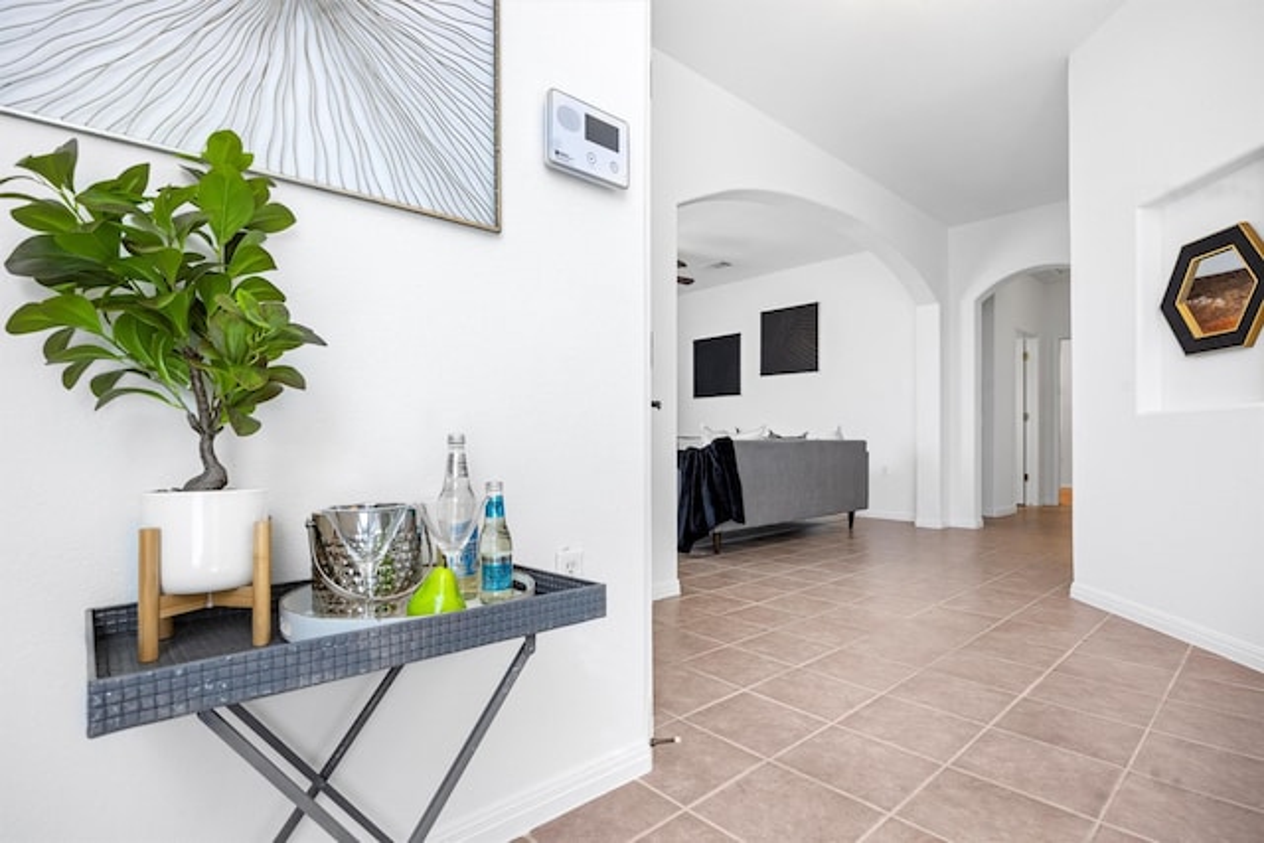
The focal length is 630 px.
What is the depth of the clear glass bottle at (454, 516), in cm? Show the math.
Endpoints: (455, 433), (466, 599)
True size ≈ 29.9 cm
Size in pixels = sqrt((466 - 455)^2 + (599 - 433)^2) = 166 px
Distance = focal length * true size / size in pixels = 630 * 29.9 / 166 = 113.5 cm
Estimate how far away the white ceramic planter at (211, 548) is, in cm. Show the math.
Endpoints: (140, 516), (267, 516)
True size ≈ 16.9 cm
Size in pixels = 267 - 140 = 127 px
Distance = focal length * true size / size in pixels = 630 * 16.9 / 127 = 83.8 cm
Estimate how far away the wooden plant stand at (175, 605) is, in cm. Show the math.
Endpoints: (150, 527), (150, 664)
True size ≈ 18.1 cm
Size in pixels = 664 - 527 = 137 px
Distance = focal length * true size / size in pixels = 630 * 18.1 / 137 = 83.2 cm
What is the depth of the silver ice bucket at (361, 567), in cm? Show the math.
Endpoints: (310, 560), (431, 560)
True size ≈ 18.0 cm
Size in pixels = 431 - 310 = 121 px
Distance = focal length * true size / size in pixels = 630 * 18.0 / 121 = 93.7 cm
